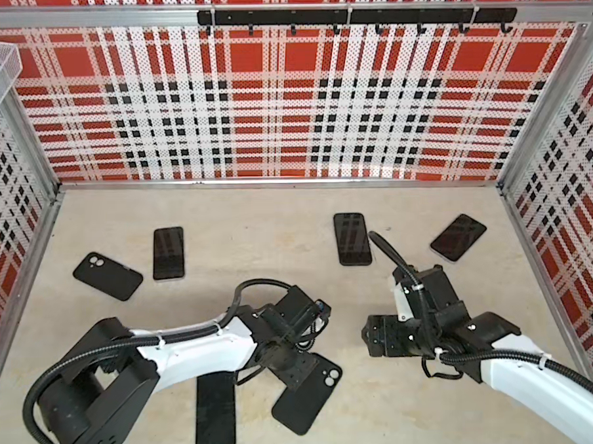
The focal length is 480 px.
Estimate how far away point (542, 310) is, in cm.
99.6
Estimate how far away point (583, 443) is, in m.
0.482
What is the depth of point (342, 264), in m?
1.076
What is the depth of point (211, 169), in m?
1.273
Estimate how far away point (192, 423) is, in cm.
85.4
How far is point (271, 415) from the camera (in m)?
0.865
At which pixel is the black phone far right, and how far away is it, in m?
(464, 232), 1.160 m
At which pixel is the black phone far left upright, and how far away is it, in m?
(169, 258), 1.078 m
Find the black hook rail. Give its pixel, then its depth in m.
(207, 18), 0.891 m
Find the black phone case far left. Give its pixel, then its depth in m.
(100, 271), 1.067 m
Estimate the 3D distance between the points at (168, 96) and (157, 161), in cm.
20.8
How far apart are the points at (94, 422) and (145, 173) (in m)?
0.887
